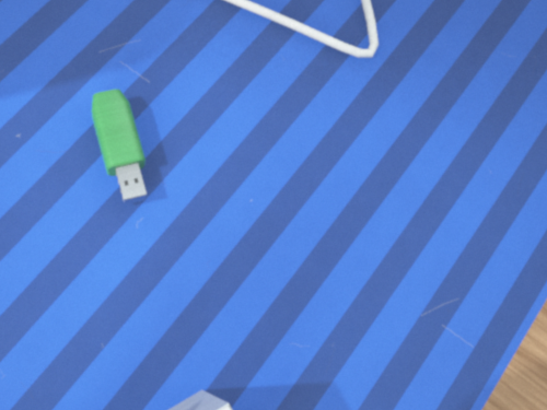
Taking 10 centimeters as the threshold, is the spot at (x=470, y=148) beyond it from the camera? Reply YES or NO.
YES
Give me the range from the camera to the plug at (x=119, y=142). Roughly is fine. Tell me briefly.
The plug at (x=119, y=142) appears at a camera distance of 19 centimeters.
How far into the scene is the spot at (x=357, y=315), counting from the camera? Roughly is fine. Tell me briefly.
The z-distance from the camera to the spot at (x=357, y=315) is 21 centimeters.
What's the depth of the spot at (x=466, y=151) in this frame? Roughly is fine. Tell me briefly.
The spot at (x=466, y=151) is at a depth of 24 centimeters.
